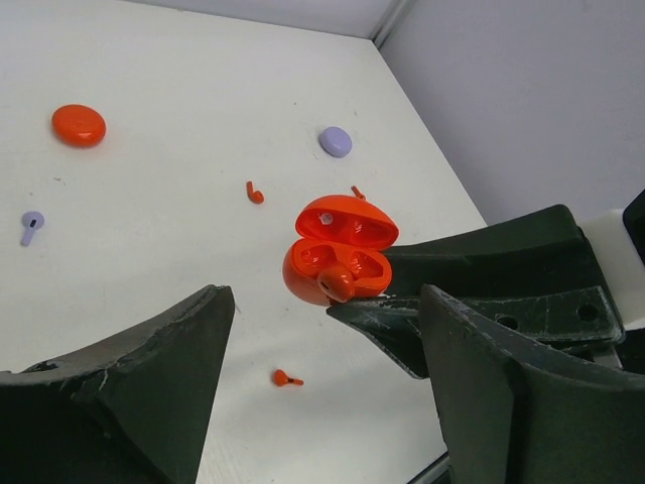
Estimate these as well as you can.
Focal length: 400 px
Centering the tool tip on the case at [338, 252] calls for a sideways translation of 6 mm to the right.
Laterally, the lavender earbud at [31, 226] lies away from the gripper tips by 265 mm to the left.
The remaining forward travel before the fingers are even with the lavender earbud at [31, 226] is 154 mm.
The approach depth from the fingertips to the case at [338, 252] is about 26 mm.
